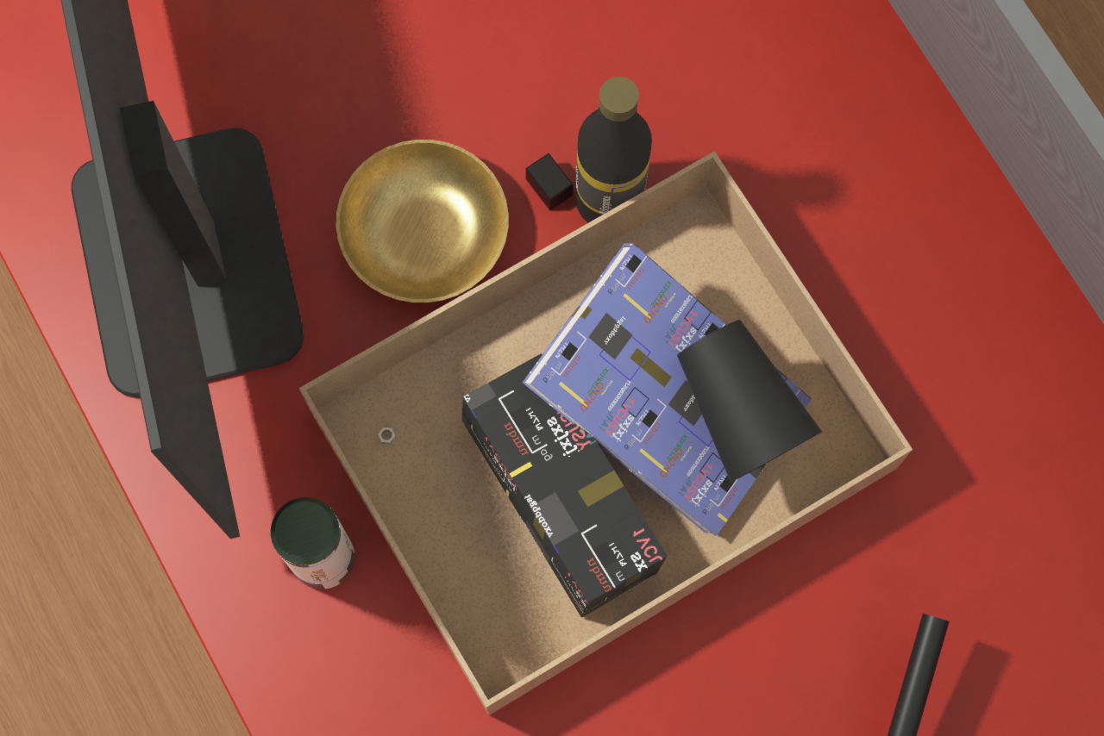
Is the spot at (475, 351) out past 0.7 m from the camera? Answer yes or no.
Yes

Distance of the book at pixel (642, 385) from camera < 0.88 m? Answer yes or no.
No

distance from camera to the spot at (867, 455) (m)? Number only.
1.65

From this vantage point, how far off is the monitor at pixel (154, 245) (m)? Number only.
1.46

